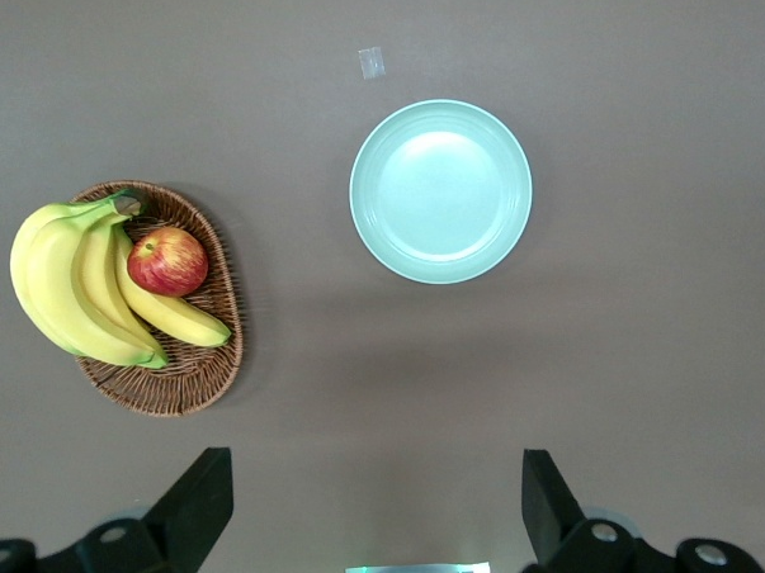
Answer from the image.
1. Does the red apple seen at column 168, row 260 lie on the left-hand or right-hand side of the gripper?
The red apple seen at column 168, row 260? left.
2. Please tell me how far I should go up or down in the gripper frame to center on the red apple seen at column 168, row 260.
You'd move 0.046 metres up.
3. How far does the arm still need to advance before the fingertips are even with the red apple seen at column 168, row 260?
Around 0.348 metres forward.
